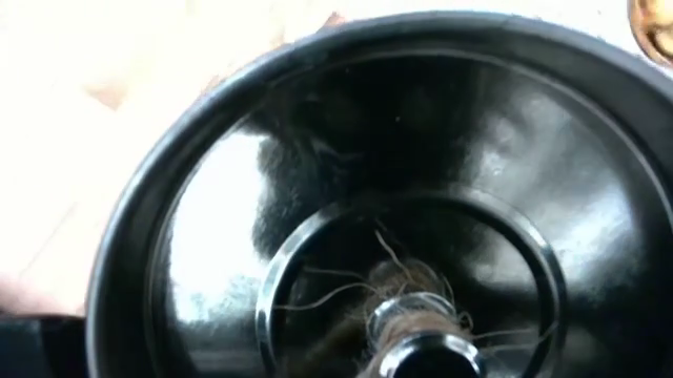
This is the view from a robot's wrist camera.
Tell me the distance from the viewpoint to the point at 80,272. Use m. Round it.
0.29 m.
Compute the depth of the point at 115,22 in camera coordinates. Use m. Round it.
0.27 m.
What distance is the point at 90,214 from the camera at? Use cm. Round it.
28 cm.
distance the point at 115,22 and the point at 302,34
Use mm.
149 mm.
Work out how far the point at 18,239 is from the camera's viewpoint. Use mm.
276 mm.
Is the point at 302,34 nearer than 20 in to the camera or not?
Yes.
